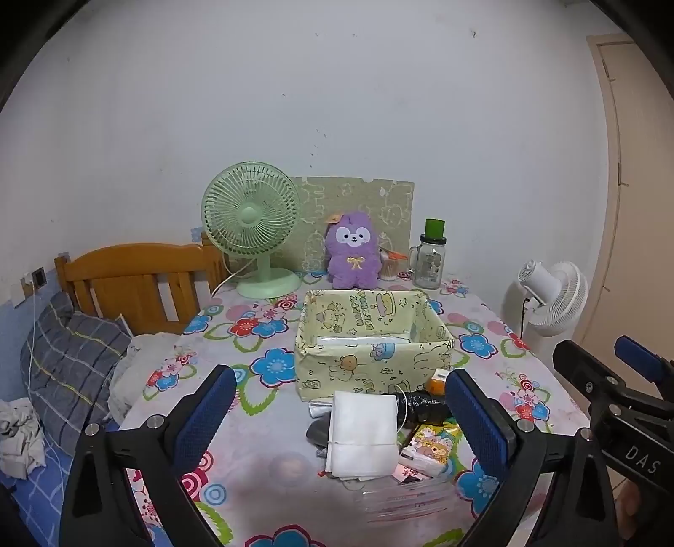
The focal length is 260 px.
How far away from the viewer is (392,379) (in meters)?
0.314

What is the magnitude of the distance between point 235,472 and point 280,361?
8.21 inches

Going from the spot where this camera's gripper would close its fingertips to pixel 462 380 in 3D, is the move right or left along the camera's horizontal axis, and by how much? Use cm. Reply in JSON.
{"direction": "right", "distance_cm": 5.2}

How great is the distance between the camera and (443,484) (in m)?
0.195

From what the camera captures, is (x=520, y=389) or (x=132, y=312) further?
(x=132, y=312)

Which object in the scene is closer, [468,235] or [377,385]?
[377,385]

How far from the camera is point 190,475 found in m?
0.204

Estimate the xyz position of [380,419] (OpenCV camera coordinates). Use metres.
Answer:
(0.041, 0.126, 0.238)

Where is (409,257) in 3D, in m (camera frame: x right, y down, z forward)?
(0.211, -0.110, 0.757)

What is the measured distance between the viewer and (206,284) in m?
0.783

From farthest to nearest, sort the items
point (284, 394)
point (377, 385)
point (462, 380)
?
1. point (284, 394)
2. point (377, 385)
3. point (462, 380)

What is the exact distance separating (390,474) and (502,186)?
0.901m

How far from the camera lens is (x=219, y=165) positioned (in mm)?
639

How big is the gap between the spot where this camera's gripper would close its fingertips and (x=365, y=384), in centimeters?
20.4

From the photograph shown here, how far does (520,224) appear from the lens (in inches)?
30.11

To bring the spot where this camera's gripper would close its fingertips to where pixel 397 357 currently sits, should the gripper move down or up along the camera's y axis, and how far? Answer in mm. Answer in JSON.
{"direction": "down", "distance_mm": 41}

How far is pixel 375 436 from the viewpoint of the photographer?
8.90 inches

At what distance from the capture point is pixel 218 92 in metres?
0.535

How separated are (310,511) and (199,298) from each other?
789 mm

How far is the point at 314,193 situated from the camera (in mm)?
703

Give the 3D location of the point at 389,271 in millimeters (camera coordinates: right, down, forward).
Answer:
(141, -64, 730)

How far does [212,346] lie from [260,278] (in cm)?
26.9

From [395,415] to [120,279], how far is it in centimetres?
101.2

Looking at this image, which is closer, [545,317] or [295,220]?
[295,220]

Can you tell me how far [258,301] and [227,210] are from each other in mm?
230

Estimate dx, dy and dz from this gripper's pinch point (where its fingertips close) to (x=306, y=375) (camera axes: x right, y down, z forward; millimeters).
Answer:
(-41, 64, 175)

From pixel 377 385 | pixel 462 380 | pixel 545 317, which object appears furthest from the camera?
pixel 545 317
